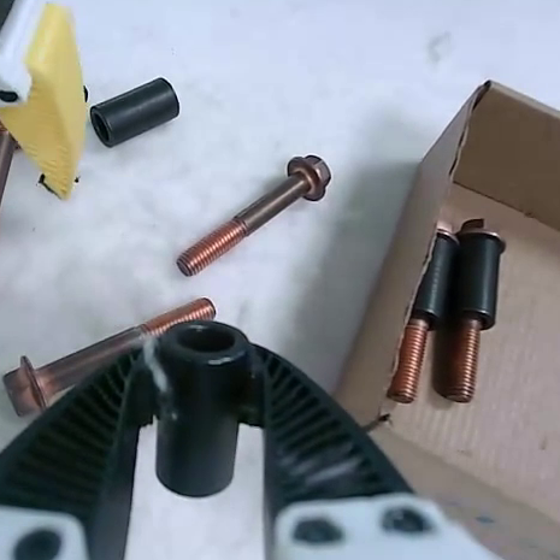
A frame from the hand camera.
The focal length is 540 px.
Input: How wide is the sleeve at [200, 410], for grasping purposes? (Unit: centimeters)
Output: 2.1cm.
Input: Estimate depth: the sleeve at [200, 410].
[a] 5.7cm
[b] 11.8cm
[c] 24.4cm
Output: b
Input: what length is the sleeve at [200, 410]
[a] 1.5cm
[b] 4.1cm
[c] 6.7cm
[d] 2.5cm
Output: b
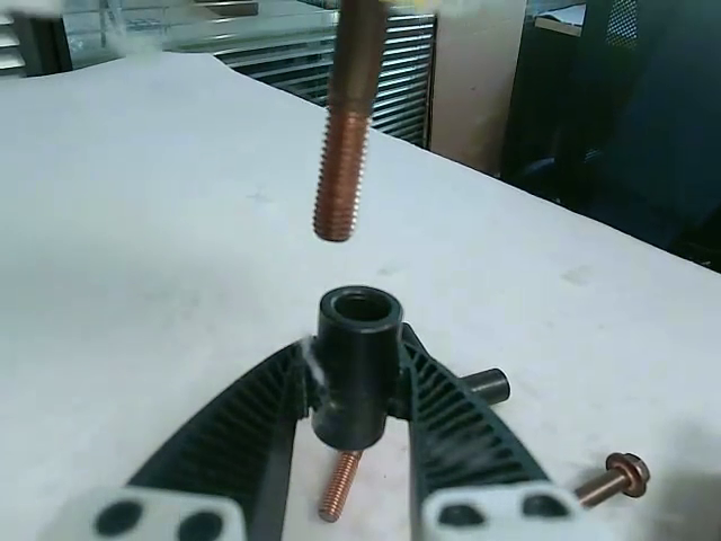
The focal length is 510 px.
Input: How wide is the short black cylindrical sleeve at [357, 348], for grasping purposes?
[a] 3.9cm
[b] 2.1cm
[c] 13.2cm
[d] 7.2cm
Output: b
Input: Estimate depth: the short black cylindrical sleeve at [357, 348].
[a] 11.2cm
[b] 20.9cm
Output: a
Input: what length is the short black cylindrical sleeve at [357, 348]
[a] 4.1cm
[b] 5.8cm
Output: a
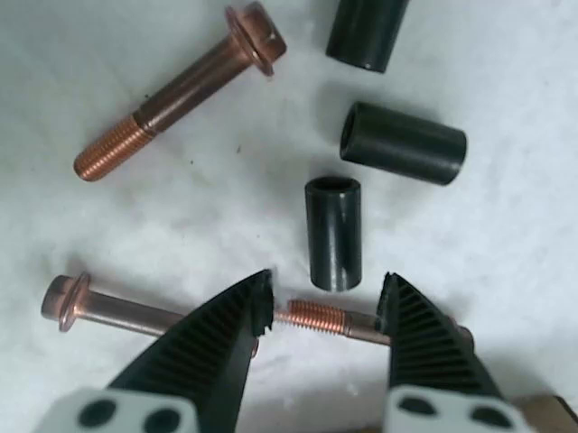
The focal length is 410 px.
Input: How wide is the black sleeve at [333, 233], for grasping purposes? (Unit: centimeters)
Output: 1.7cm.
Input: Estimate depth: the black sleeve at [333, 233].
[a] 20.5cm
[b] 12.7cm
Output: b
Input: what length is the black sleeve at [333, 233]
[a] 2.5cm
[b] 3.8cm
Output: b
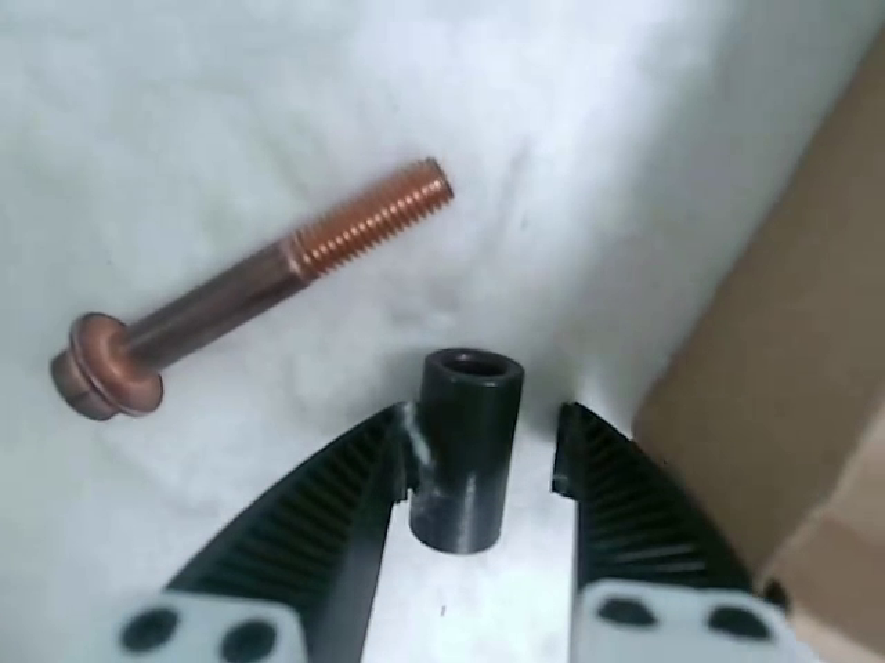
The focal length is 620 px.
Input: Estimate depth: the black sleeve at [469, 448].
[a] 12.0cm
[b] 7.7cm
Output: a
